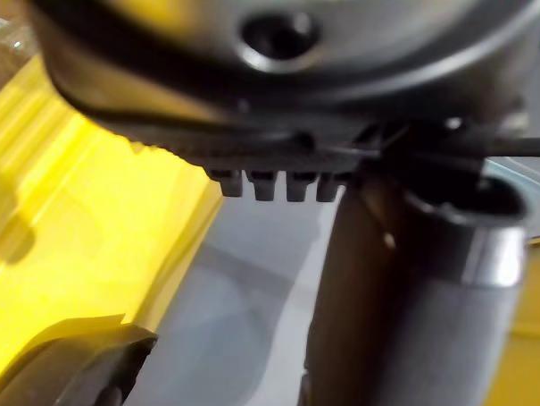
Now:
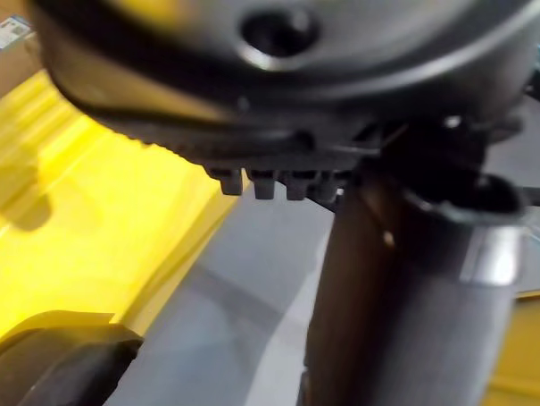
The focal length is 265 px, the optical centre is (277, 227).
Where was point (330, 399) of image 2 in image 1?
on the gripper
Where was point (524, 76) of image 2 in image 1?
moved
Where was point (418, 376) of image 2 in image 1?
moved
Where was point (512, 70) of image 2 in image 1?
on the gripper
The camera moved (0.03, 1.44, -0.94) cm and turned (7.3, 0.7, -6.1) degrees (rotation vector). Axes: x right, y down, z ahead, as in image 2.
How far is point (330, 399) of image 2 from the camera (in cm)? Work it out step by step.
In image 1: it moves with the camera, so can't triangulate
Depth ≈ 6.0 cm
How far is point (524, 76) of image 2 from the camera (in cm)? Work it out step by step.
In image 1: it moved, so can't triangulate
Depth ≈ 4.6 cm
